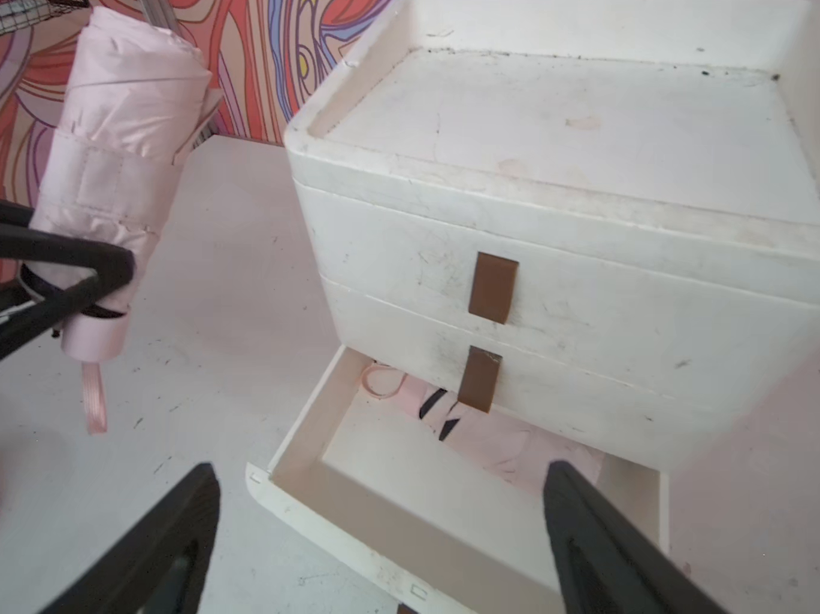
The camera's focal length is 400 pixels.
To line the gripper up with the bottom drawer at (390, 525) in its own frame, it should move 0.3 centimetres to the right and 23.2 centimetres down.
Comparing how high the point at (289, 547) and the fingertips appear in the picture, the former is lower.
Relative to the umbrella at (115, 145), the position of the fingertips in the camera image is lower.
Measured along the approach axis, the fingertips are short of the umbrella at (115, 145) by 13.7 centimetres.
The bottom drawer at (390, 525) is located 26.7 centimetres from the end effector's fingertips.
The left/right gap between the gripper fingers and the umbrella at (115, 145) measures 13.5 centimetres to the left.
